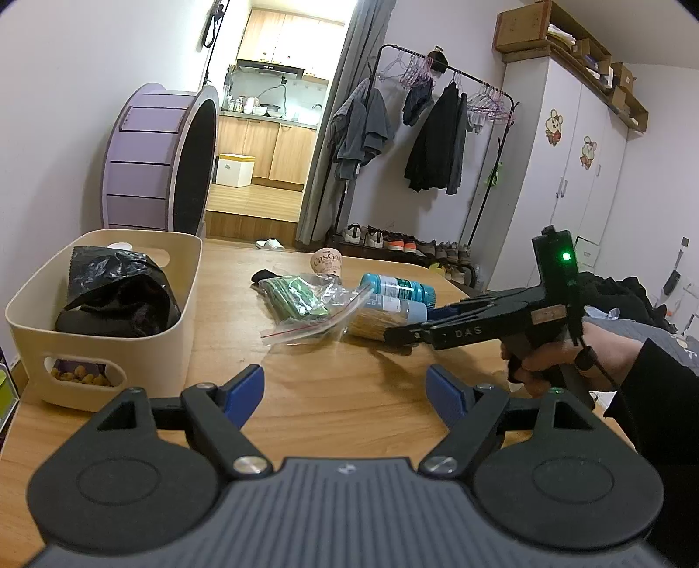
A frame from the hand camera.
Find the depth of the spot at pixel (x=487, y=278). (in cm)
About 207.4 centimetres
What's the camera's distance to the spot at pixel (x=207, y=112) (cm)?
About 126.1 centimetres
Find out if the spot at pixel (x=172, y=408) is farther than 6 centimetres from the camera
Yes
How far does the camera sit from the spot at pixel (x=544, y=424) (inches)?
About 2.6 inches
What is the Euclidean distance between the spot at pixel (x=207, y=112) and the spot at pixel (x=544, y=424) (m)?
About 1.633 metres
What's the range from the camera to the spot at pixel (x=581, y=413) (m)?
About 0.067 metres
